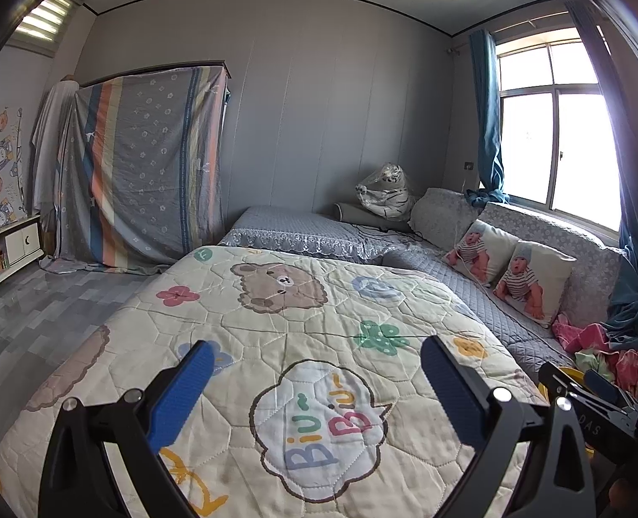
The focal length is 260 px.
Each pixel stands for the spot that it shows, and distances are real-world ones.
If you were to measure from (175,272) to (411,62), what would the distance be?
9.593ft

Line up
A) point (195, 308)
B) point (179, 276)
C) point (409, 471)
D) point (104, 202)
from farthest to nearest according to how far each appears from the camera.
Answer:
point (104, 202), point (179, 276), point (195, 308), point (409, 471)

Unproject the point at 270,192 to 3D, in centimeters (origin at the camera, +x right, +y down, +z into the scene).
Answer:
(-44.7, -61.5, 229.1)

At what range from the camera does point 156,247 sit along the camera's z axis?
68.00 inches

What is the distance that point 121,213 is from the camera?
5.176ft

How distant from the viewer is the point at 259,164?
2.188 meters

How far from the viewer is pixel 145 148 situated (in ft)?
4.862

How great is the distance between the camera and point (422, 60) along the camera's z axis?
2.027 metres

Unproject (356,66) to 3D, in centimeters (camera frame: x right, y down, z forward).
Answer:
(36.9, -189.3, 199.5)

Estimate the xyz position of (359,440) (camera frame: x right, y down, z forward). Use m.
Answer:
(0.041, 0.182, 0.211)

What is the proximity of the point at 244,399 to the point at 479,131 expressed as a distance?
2345mm

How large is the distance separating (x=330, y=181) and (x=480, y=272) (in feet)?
5.227

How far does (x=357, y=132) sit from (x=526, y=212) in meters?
1.650

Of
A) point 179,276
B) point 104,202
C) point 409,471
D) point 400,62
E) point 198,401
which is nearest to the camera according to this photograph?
point 409,471

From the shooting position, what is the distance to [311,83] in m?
2.005

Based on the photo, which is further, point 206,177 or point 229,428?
point 206,177

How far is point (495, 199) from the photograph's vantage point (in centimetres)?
155.1

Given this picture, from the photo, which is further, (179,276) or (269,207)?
(269,207)

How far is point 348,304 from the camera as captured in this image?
501 mm

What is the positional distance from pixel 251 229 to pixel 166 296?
106.8 cm

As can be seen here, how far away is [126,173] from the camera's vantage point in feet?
4.922

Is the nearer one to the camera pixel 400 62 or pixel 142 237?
pixel 142 237

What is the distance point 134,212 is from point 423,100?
2915 mm
